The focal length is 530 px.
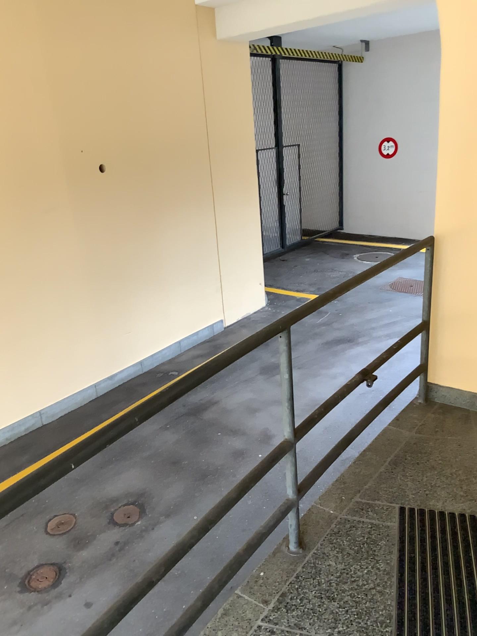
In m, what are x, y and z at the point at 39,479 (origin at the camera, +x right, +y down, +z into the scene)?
(-0.38, 0.33, 1.02)

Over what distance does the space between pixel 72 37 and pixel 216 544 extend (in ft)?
13.5

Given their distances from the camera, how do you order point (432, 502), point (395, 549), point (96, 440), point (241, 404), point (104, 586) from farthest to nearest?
point (241, 404)
point (104, 586)
point (432, 502)
point (395, 549)
point (96, 440)

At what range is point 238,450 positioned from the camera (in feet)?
13.8

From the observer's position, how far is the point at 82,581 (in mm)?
3076

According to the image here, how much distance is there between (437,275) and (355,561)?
1504 millimetres

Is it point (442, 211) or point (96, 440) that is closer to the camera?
point (96, 440)

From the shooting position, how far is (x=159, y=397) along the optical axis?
1.31m

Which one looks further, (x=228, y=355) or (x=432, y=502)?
(x=432, y=502)

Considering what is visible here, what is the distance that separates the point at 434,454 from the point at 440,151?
57.4 inches

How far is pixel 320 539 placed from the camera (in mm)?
2041

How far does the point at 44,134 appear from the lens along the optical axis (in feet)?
14.7

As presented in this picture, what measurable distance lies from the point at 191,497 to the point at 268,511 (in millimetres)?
853

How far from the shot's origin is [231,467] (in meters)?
3.98

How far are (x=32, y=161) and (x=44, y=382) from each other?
1963mm

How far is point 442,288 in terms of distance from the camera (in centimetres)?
274

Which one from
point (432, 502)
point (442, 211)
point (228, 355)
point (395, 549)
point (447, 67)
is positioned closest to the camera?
point (228, 355)

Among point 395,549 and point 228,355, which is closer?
point 228,355

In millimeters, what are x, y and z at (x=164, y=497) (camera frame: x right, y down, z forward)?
(-527, 1333, 3791)

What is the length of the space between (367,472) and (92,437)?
1.66 meters

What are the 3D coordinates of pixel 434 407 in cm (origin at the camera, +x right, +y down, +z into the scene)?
(110, 54, 294)

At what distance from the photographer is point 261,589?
6.05ft

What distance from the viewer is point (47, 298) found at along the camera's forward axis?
473 cm
